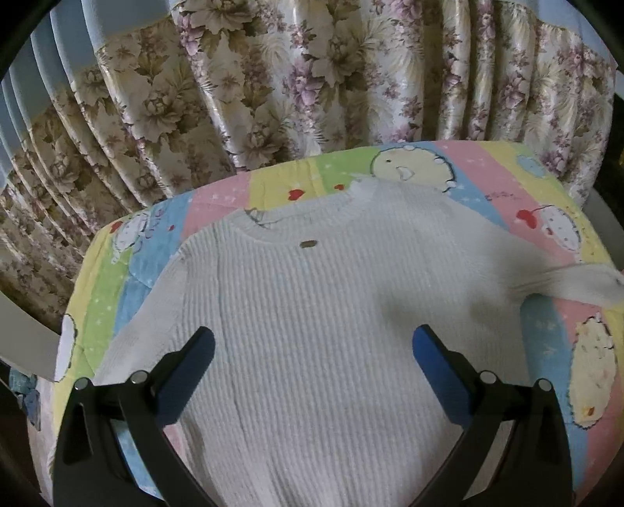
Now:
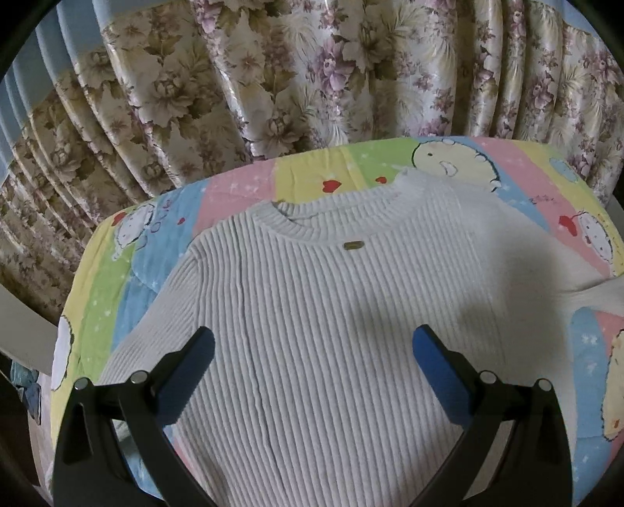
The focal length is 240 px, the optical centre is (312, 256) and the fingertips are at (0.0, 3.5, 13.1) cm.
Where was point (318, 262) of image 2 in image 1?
[279, 259]
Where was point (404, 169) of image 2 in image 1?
[359, 177]
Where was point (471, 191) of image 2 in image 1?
[421, 192]
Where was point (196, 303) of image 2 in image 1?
[183, 296]
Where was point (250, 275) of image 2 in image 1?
[226, 272]
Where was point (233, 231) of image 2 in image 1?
[213, 236]
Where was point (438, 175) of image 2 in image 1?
[392, 180]
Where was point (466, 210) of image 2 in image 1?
[412, 210]
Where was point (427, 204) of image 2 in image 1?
[375, 207]
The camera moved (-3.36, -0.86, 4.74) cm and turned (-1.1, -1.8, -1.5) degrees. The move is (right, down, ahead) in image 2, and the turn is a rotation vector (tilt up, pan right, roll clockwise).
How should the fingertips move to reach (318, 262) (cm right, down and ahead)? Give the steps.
In image 1: (279, 259)
Lens distortion: small
Corrected for the turn = (279, 259) rotated by (1.1, 1.8, 1.5) degrees = (287, 254)
Disparity in x = 287 - 318 = -31 px
Pixels from centre = 287 - 312 = -25 px
Depth = (focal length × move right - pixels from centre × move ahead) / disparity = (240 × (-3.36) - (-25) × 4.74) / (-31) = (-806.4 - (-118.5)) / (-31) = -687.9 / (-31) = 22.2 cm
Right of the camera = (x - centre x) × depth / focal length = (318 - 312) × 22.2 / 240 = 0.6 cm
Down from the camera = (y - centre y) × depth / focal length = (262 - 256) × 22.2 / 240 = 0.6 cm
Offset = (right, down, depth) - fingertips = (0.6, 0.6, 22.2) - (0.0, 3.5, 13.1) = (0.6, -2.9, 9.1) cm
Would the fingertips close on that exact spot? no
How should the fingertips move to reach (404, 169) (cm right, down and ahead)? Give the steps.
In image 1: (359, 177)
Lens distortion: too large to triangulate
Depth ≈ 26.0 cm
Right of the camera ≈ 11.1 cm
Down from the camera ≈ -10.4 cm
Offset = (right, down, depth) - fingertips = (11.1, -10.4, 26.0) - (0.0, 3.5, 13.1) = (11.1, -13.9, 12.9) cm
Would the fingertips close on that exact spot? no
